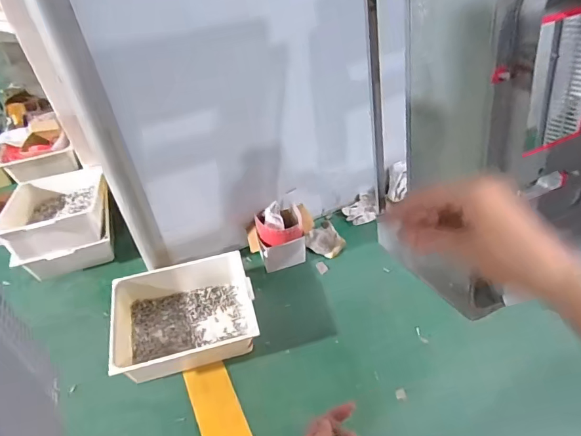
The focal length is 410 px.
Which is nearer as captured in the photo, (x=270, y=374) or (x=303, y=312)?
(x=270, y=374)

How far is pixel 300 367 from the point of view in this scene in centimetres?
106.2

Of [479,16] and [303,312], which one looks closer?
[479,16]

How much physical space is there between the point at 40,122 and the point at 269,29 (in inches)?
51.17

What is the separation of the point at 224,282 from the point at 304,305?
250mm

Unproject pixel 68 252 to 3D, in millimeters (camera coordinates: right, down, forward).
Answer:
(-667, 103, 1234)

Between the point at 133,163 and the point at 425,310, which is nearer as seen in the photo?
the point at 133,163

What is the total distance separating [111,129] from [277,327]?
25.65 inches

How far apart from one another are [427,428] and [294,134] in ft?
2.63

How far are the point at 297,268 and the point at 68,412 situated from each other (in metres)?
0.69

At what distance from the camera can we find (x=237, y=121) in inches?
40.47

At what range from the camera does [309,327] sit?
1125 mm

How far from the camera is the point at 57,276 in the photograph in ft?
4.14

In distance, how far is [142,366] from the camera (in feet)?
3.34

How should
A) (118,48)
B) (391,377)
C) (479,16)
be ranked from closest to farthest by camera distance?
(479,16) → (118,48) → (391,377)

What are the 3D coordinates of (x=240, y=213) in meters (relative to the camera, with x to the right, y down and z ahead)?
(-0.145, -0.012, 1.184)

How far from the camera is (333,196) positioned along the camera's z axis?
1383 mm

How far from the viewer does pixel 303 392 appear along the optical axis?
3.399 ft

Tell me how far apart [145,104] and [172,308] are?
22.16 inches

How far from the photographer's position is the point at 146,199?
40.72 inches

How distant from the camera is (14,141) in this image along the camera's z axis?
1672 mm

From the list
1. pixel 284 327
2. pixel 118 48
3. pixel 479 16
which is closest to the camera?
pixel 479 16

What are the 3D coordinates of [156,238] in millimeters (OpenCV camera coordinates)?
(-369, 55, 1132)
